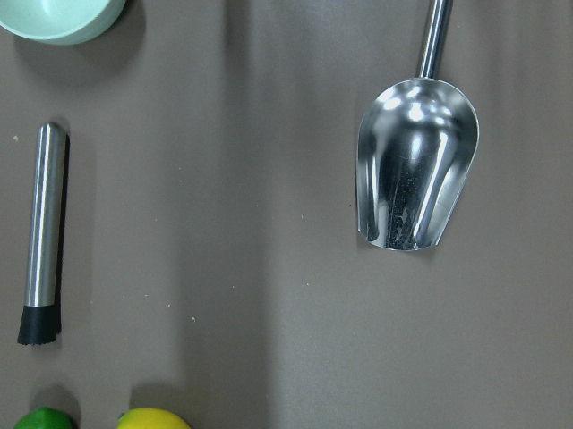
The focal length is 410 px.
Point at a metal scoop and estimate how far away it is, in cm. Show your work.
Position in the image: (418, 129)
Opposite edges: (371, 108), (476, 144)
Size in pixels = √((476 − 371)² + (144 − 108)²) = 111 px
Real size ≈ 9.0 cm
Depth = focal length × real size ÷ size in pixels = 410 × 9.0 ÷ 111 = 33.2 cm
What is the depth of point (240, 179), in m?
0.389
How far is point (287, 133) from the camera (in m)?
0.385
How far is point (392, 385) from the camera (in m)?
0.376
